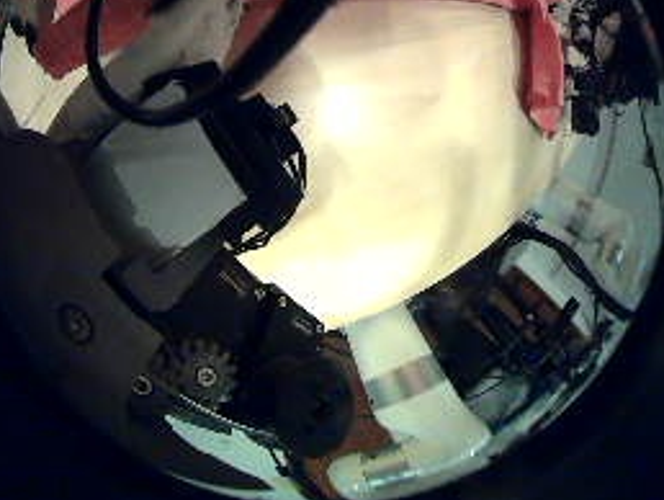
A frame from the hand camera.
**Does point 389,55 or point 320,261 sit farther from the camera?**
Point 320,261.

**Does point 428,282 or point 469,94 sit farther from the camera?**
Point 428,282.

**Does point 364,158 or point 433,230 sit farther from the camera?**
Point 433,230.

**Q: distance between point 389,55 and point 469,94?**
2.9 in.

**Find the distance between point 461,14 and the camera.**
1.7 in.

